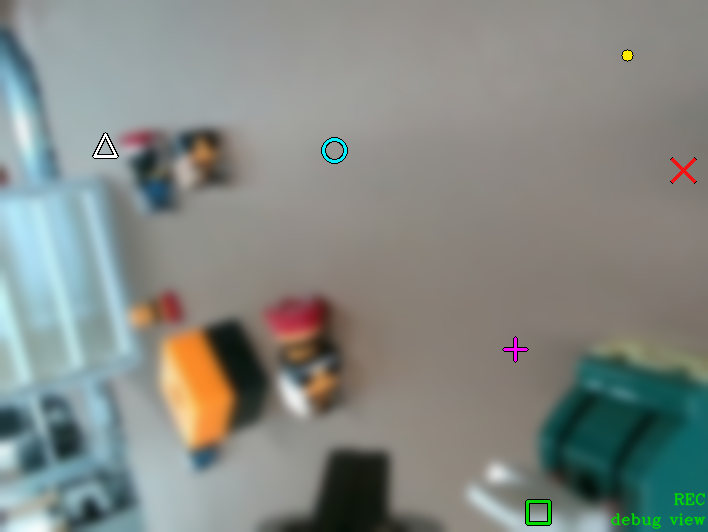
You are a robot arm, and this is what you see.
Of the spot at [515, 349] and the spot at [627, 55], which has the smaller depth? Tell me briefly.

Looks like the spot at [627, 55].

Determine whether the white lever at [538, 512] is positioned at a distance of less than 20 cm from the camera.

yep

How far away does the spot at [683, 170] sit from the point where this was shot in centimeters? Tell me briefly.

Looks like 18.9 cm.

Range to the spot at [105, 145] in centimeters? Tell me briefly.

It's 84.5 cm away.

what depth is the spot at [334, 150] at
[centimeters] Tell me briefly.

Approximately 36.3 cm.

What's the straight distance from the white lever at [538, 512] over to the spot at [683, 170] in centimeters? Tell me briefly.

My estimate is 11.0 cm.

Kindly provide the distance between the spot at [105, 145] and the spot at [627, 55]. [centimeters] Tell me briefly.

Just about 76.8 cm.

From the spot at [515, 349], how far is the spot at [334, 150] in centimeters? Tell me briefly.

It comes to 15.6 cm.

